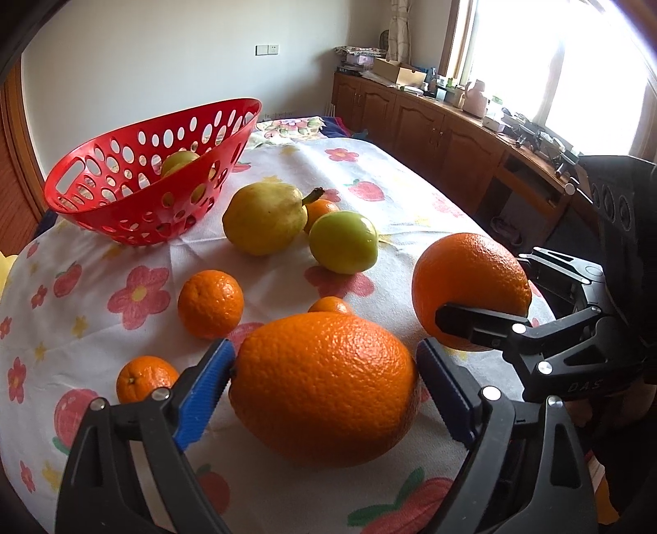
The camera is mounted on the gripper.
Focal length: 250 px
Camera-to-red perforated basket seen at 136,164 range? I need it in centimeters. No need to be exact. About 25 centimetres.
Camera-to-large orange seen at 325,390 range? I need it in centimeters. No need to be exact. About 8 centimetres.
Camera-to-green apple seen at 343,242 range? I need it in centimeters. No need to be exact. About 18 centimetres.
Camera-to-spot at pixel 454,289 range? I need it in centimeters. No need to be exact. About 13 centimetres.
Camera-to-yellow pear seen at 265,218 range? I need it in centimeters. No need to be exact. About 18 centimetres.
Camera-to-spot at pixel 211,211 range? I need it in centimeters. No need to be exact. About 25 centimetres.
